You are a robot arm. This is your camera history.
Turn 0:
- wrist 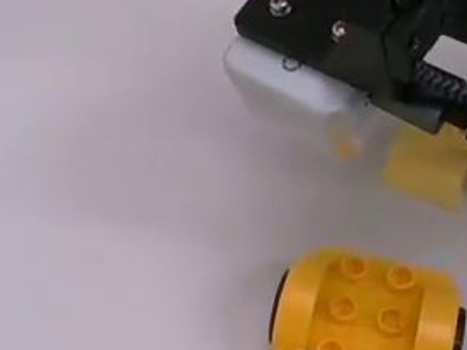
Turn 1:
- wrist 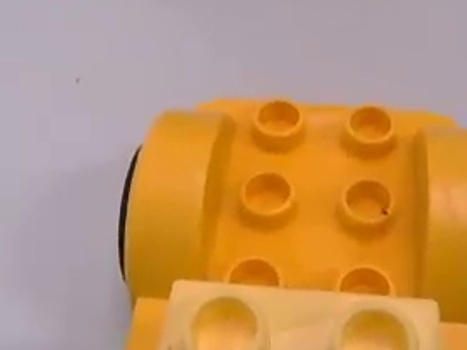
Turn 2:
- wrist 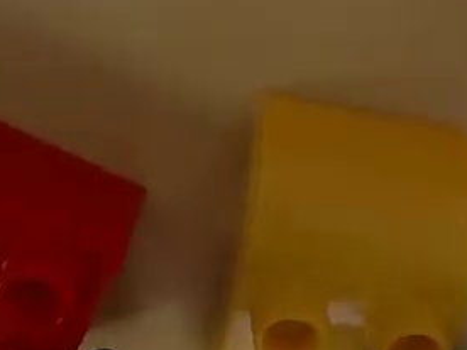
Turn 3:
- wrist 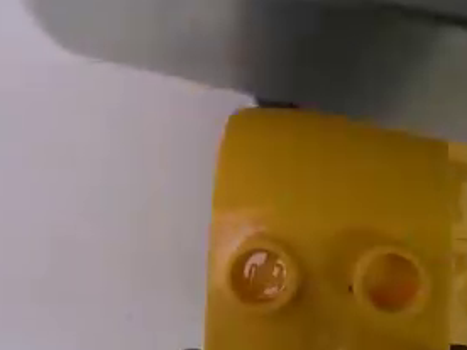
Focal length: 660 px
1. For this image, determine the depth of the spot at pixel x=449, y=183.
8.5 cm
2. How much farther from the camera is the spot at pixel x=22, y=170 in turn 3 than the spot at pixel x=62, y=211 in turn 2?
9.6 cm
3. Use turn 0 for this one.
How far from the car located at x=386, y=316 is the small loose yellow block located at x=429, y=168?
7.0 cm
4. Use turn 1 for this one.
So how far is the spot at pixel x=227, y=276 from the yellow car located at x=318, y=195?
2.1 cm
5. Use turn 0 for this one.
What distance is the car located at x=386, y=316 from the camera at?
21.2 cm
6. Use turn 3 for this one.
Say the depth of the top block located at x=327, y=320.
8.2 cm
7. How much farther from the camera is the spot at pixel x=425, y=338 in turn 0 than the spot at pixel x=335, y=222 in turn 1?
9.2 cm
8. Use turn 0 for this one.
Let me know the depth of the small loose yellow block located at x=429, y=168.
25.4 cm
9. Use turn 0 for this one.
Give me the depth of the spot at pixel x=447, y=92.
16.9 cm
